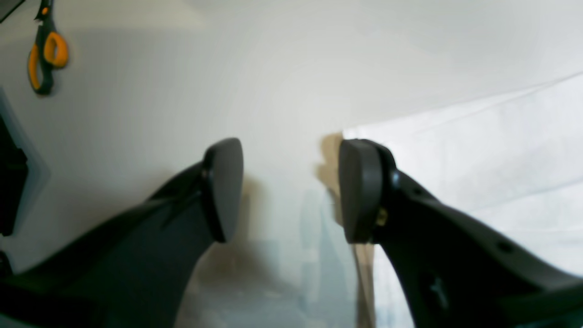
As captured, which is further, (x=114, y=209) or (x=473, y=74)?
(x=114, y=209)

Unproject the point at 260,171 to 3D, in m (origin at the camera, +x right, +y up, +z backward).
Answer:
(-0.033, -0.004, -0.230)

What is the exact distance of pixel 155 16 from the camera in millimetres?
286

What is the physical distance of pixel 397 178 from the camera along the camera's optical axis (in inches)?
3.29

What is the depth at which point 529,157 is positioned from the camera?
16.2 cm

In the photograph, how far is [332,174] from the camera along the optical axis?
0.206 meters

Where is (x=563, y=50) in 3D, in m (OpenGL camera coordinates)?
(0.174, 0.076, -0.157)

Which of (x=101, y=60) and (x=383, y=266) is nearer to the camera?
(x=383, y=266)

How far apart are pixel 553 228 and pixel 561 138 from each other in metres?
0.058

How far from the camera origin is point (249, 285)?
0.756ft

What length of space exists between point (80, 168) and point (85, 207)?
51 millimetres

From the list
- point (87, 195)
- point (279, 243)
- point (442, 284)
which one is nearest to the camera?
point (442, 284)

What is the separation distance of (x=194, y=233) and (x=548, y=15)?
9.84 inches

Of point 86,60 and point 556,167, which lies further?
point 86,60

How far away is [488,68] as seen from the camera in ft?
0.563

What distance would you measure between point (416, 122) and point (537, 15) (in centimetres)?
10.2

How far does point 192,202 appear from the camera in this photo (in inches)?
3.20

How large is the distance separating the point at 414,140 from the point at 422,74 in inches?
1.97

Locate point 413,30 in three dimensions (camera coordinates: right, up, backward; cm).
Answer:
(9.0, 10.5, -18.9)

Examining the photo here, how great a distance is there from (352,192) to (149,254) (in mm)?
69

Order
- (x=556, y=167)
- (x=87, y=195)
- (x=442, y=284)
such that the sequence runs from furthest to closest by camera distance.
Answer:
(x=87, y=195)
(x=556, y=167)
(x=442, y=284)

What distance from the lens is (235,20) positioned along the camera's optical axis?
246 millimetres

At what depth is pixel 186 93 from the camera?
265mm
